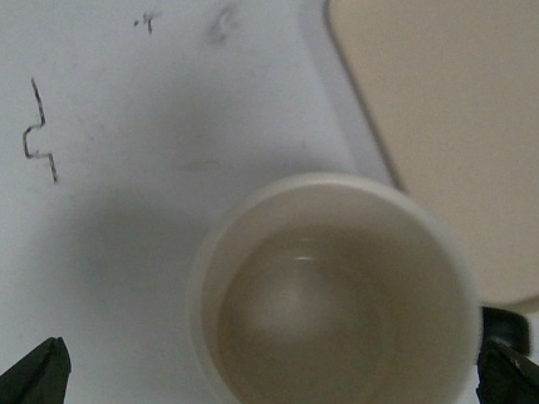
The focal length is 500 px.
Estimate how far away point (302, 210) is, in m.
0.198
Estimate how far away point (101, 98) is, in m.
0.291
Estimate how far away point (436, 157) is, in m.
0.268
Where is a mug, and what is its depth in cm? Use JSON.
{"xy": [333, 305], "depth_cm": 24.7}
